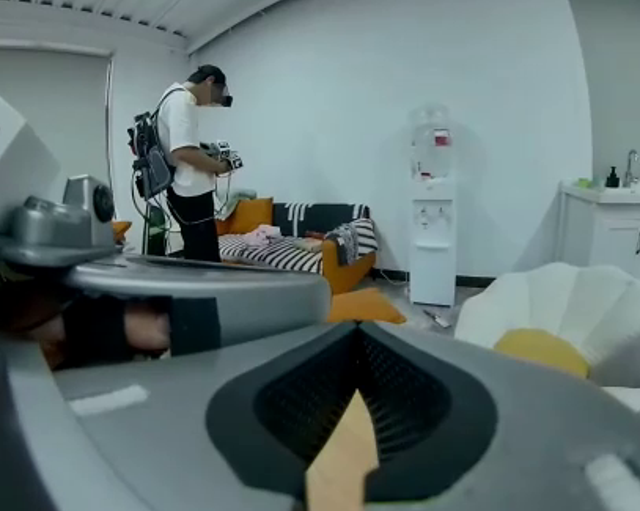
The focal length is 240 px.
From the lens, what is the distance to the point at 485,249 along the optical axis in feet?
4.739

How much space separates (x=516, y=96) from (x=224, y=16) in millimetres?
3007

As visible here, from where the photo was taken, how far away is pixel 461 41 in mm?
1004

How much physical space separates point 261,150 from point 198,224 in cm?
131.4

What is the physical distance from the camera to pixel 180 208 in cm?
112.9

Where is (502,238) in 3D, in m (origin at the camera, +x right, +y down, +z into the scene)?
(1.243, -0.071, 1.352)

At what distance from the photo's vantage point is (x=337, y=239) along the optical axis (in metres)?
1.360

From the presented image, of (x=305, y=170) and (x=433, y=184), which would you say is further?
(x=305, y=170)

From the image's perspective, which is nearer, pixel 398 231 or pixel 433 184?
pixel 433 184

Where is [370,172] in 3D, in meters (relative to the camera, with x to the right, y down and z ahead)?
(0.376, -0.630, 1.701)

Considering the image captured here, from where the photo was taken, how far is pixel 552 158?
3.248 feet

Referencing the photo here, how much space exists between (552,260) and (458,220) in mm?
753

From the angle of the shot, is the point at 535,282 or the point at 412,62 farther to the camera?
the point at 412,62

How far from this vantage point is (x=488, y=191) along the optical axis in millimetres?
1300

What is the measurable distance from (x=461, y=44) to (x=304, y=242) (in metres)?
1.813

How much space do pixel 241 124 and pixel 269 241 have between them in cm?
134.5

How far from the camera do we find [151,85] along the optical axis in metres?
2.119

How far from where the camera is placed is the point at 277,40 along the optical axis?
1.698 m

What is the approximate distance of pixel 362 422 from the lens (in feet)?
1.470

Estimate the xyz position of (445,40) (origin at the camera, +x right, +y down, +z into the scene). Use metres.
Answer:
(0.821, -1.444, 1.051)

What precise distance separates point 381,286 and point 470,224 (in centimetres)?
82.3
